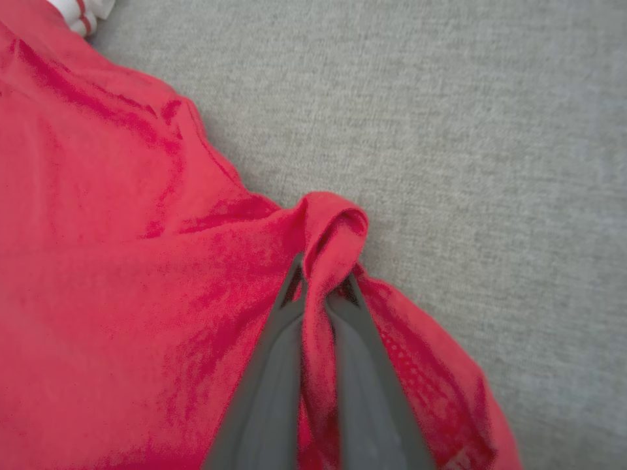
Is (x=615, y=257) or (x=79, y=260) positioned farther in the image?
(x=79, y=260)

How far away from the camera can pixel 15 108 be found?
149mm

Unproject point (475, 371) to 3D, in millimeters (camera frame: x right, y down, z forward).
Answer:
(42, 35, 83)

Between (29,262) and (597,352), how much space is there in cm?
18.8

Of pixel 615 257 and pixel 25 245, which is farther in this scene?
pixel 25 245

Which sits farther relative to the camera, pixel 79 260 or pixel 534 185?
pixel 79 260

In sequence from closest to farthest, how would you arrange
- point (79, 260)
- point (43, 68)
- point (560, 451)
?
point (560, 451) < point (79, 260) < point (43, 68)

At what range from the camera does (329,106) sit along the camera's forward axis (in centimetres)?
11.5

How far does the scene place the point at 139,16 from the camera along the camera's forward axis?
158mm

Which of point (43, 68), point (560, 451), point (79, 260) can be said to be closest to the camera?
point (560, 451)

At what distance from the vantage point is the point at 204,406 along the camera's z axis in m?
0.095

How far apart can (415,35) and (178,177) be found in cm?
10.0

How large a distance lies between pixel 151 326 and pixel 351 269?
0.226ft

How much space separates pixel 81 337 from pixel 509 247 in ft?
0.463

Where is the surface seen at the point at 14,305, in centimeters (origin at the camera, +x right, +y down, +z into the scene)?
(-11.6, 2.7, 11.7)

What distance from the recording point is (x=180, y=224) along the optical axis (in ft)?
0.361

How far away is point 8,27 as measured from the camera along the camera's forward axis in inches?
6.03

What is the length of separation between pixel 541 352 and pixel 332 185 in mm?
75

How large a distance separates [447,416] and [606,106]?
100 mm

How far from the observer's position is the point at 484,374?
82mm

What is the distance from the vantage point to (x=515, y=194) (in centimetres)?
9.3

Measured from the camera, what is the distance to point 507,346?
0.280 ft

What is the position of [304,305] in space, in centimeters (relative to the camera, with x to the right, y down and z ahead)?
(-0.2, 1.8, 8.1)
